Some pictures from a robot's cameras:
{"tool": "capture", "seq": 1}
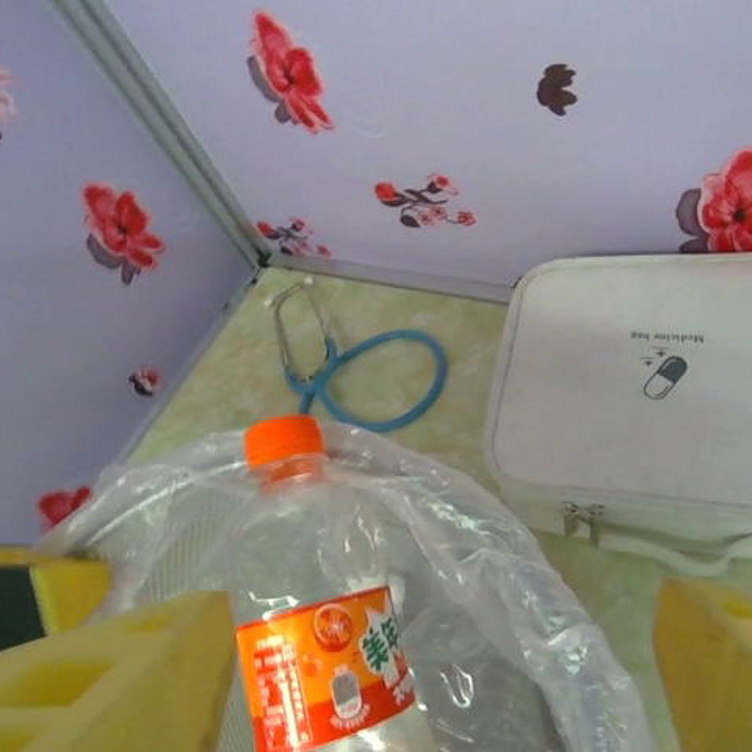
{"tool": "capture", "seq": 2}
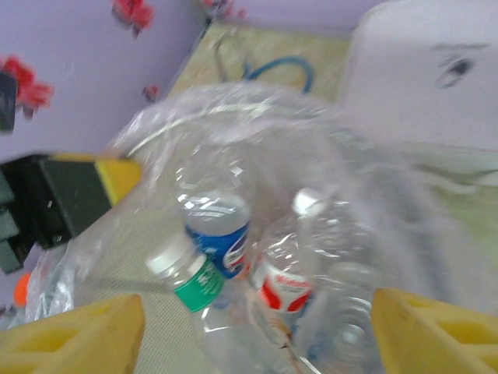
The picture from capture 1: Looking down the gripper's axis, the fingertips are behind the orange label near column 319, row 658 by 0.070 m.
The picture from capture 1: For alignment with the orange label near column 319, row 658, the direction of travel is left.
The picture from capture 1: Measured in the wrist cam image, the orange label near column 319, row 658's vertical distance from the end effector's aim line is 0.091 m down.
